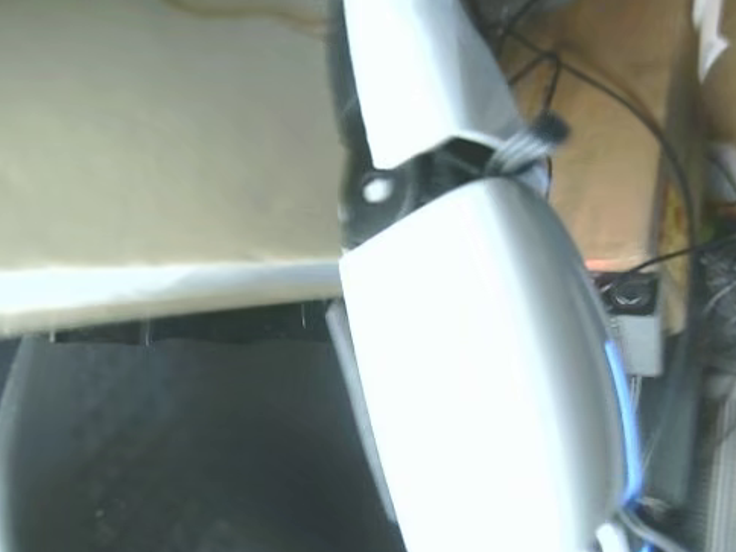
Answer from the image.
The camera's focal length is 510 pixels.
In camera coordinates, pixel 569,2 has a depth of 30.5 in.
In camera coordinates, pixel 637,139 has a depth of 24.4 in.
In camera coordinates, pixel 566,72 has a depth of 28.9 in.
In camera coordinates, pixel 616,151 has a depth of 24.6 in.
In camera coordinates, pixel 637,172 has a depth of 23.5 in.
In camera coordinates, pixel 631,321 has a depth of 22.0 in.
